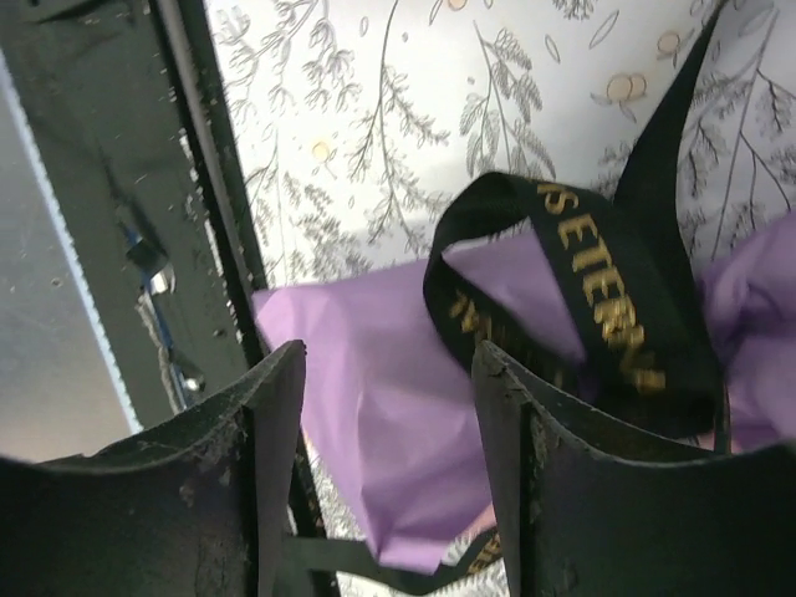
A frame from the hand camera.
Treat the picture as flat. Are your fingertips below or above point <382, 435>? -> above
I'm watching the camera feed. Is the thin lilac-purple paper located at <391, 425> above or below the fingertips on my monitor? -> below
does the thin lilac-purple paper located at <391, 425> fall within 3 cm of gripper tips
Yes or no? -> no
